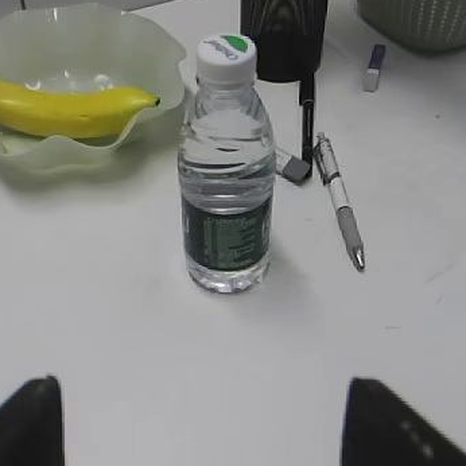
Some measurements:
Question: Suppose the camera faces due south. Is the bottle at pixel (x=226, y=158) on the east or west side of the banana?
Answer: west

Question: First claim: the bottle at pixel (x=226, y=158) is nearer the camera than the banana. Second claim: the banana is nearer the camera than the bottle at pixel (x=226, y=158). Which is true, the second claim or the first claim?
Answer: the first claim

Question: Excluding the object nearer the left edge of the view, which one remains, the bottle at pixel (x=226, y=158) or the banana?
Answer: the bottle

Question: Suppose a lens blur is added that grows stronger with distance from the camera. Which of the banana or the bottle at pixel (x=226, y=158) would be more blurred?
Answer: the banana

